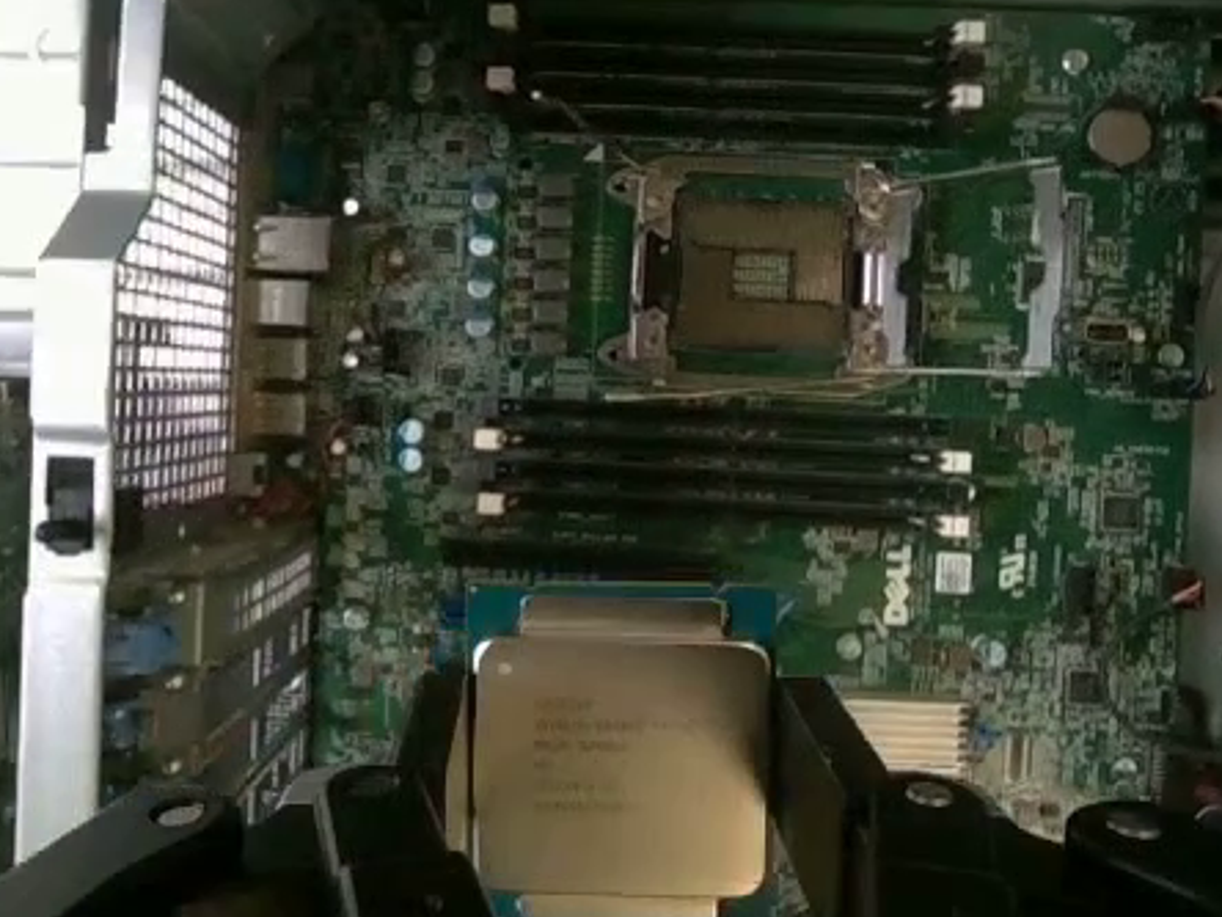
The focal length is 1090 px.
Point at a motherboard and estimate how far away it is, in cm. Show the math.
Pixel: (799, 298)
Endpoints: (298, 393), (1189, 428)
Size in the image = √((1189 − 298)² + (428 − 393)²) = 892 px
Real size ≈ 29.9 cm
Distance from the camera = focal length × real size / size in the image = 1090 × 29.9 / 892 = 36.5 cm
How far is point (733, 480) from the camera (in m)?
0.364
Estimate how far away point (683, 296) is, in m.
0.364
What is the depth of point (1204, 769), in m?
0.360
